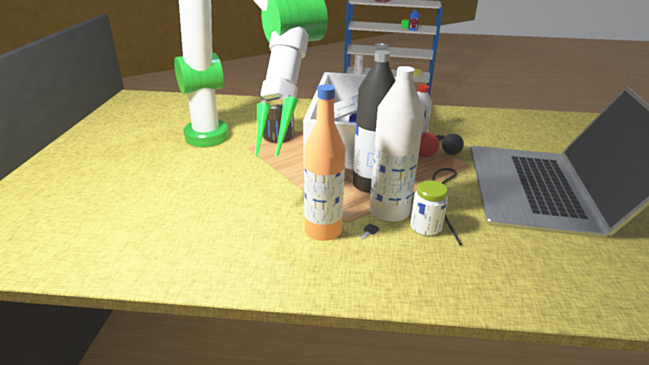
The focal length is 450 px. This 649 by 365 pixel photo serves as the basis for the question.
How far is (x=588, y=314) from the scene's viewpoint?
74.2 cm

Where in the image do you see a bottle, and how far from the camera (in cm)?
[396,149], 86.1 cm

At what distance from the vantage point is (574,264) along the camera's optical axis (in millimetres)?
846

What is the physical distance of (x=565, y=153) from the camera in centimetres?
118.7

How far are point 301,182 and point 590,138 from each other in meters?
0.72

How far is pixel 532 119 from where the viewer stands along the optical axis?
142.7 cm

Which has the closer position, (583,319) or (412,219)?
(583,319)

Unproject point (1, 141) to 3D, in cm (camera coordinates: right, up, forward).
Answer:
(-75.1, 9.5, 105.1)

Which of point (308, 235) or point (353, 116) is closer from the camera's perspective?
point (308, 235)

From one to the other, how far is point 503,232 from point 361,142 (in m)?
0.35

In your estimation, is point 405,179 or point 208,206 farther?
point 208,206

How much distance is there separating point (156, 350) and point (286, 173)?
808mm

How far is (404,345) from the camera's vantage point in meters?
1.50

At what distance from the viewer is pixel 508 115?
1453 millimetres

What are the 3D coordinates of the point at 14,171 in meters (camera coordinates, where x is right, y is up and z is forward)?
(-0.747, 0.025, 1.093)

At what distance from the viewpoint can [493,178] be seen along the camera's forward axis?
1.09m

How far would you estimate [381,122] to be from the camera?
85.6cm

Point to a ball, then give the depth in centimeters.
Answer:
(453,144), 117.3 centimeters

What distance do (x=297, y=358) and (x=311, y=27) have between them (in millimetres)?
1040

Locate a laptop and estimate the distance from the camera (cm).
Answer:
(573,177), 110.1 cm
